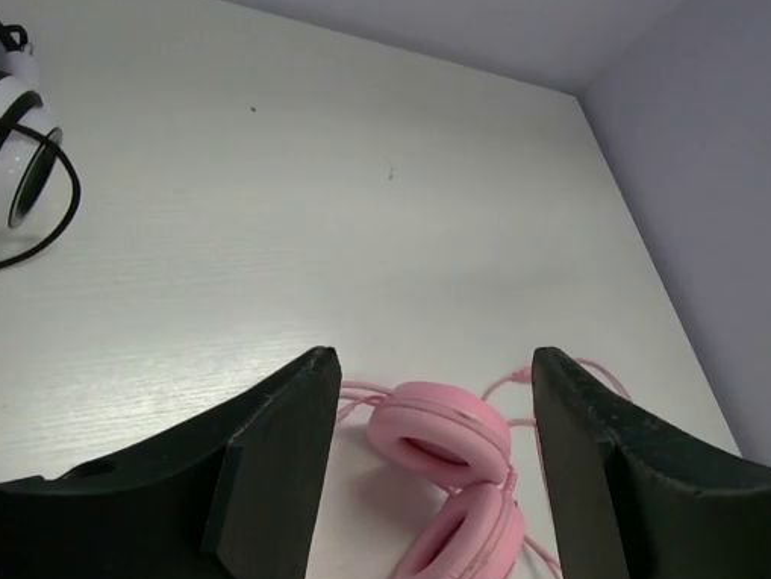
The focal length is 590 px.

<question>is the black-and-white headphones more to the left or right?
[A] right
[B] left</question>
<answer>B</answer>
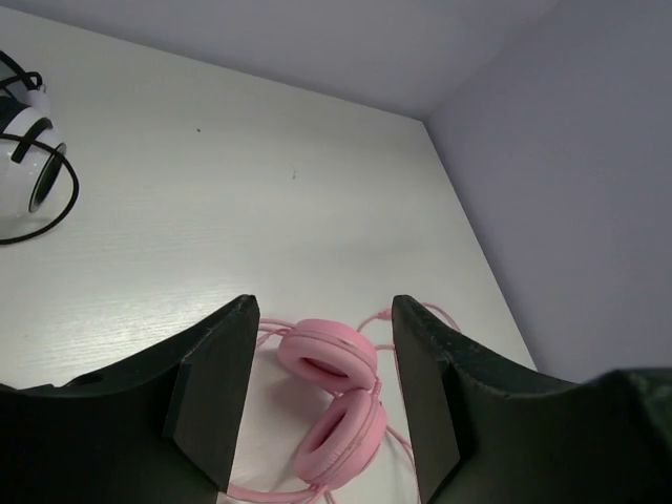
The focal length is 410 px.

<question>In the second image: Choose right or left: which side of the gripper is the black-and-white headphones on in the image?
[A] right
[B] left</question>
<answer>B</answer>
